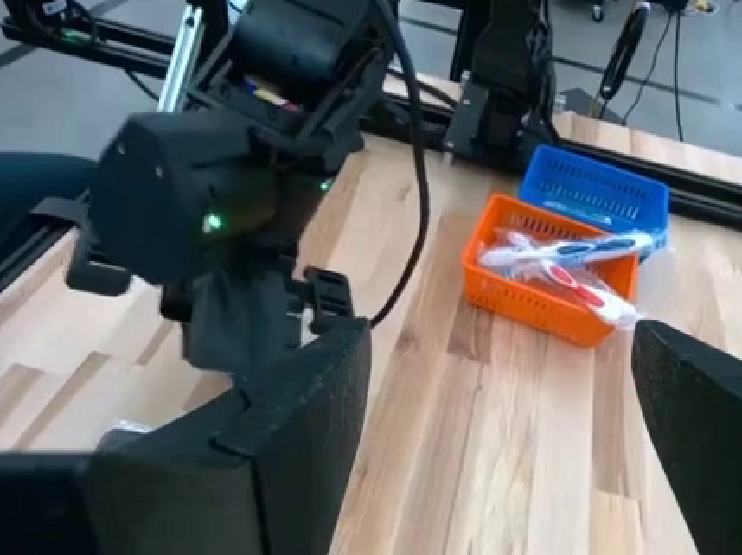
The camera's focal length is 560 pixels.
1. Is the orange tray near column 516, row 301 located on the left relative to the gripper in this image? Return a boolean.
False
2. which way to nudge the arm for the toothbrush near column 571, row 253, left or right
Right
3. If the gripper moves 21 cm in the direction it points, is it still short of the orange tray, or not? Return a boolean.
True
4. Guess how far the toothbrush near column 571, row 253 is from the lens.
50.9 cm
